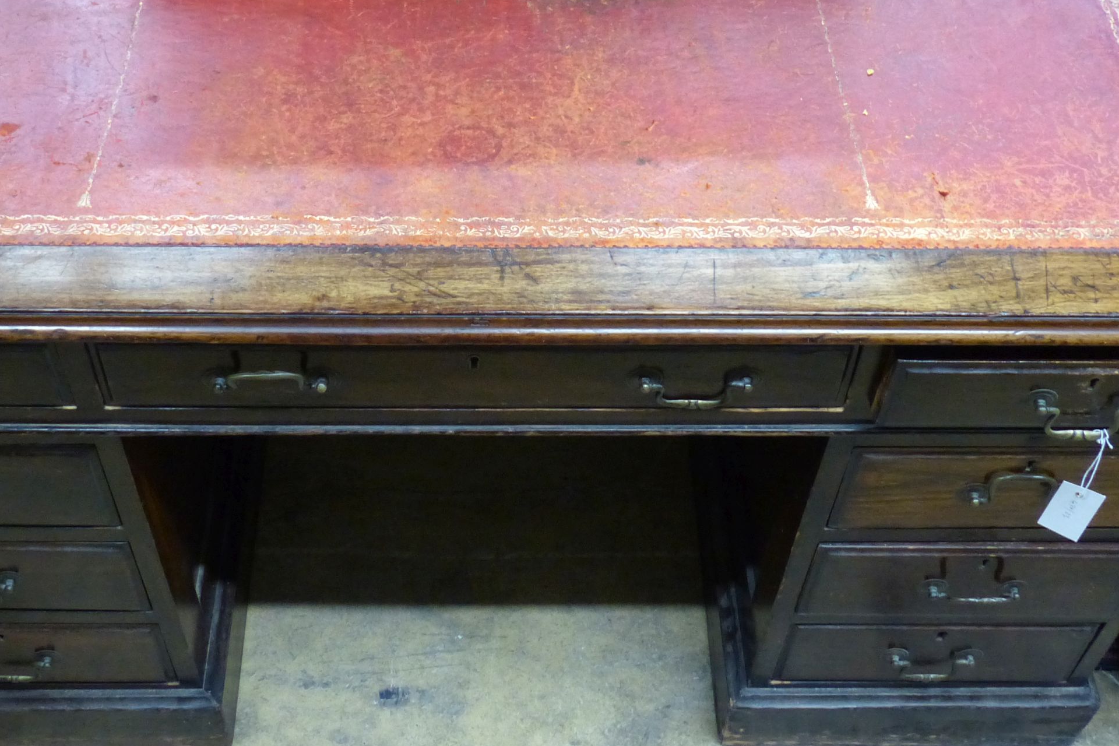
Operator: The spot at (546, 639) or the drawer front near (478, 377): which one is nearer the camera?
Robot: drawer front near (478, 377)
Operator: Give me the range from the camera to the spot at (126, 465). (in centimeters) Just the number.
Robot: 158
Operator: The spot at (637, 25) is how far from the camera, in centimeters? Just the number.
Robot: 162
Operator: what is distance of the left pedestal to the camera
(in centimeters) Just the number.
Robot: 169
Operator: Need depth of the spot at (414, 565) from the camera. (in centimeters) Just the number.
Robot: 207
